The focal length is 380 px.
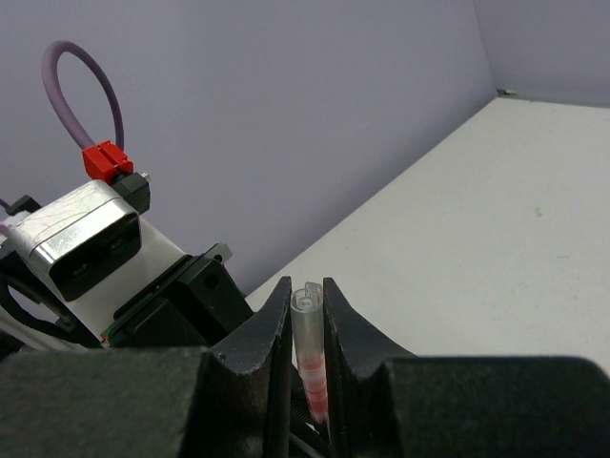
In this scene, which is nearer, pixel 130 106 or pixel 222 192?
pixel 130 106

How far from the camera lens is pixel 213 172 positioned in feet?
2.222

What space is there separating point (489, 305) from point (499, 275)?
1.97 inches

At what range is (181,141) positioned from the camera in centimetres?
63.7

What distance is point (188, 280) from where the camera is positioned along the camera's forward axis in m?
0.180

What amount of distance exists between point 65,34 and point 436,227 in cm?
62.3

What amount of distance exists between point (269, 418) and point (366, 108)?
744 mm

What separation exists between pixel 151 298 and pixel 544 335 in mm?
413

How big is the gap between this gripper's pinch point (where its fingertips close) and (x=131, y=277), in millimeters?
96

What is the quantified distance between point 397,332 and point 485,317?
114 millimetres

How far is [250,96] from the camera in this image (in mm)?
652

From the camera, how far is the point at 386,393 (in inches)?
1.54

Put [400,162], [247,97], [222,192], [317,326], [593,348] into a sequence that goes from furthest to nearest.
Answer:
1. [400,162]
2. [222,192]
3. [247,97]
4. [593,348]
5. [317,326]

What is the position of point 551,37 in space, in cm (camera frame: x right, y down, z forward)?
(42.2, -34.8, 65.5)

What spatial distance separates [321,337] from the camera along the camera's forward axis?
131 mm

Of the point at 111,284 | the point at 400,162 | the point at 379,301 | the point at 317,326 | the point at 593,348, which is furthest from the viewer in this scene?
the point at 400,162

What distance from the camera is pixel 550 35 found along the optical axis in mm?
654

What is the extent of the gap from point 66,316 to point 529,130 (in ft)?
2.428

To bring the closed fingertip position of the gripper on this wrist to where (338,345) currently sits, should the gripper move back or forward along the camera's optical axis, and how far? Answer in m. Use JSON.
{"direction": "back", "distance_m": 0.065}

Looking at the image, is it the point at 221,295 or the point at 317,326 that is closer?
the point at 317,326

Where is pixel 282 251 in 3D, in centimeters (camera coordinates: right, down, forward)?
(-6.3, 3.5, 79.3)

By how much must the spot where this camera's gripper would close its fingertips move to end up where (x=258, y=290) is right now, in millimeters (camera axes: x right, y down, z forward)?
(-106, 93, 601)

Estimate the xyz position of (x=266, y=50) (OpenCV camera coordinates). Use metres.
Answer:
(-0.079, -0.314, 0.634)

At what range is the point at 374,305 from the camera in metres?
0.567

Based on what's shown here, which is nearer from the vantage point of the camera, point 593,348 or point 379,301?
point 593,348

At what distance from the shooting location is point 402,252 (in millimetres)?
617

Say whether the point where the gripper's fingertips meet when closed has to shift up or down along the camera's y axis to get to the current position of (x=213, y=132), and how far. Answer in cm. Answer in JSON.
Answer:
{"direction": "up", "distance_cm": 19.7}
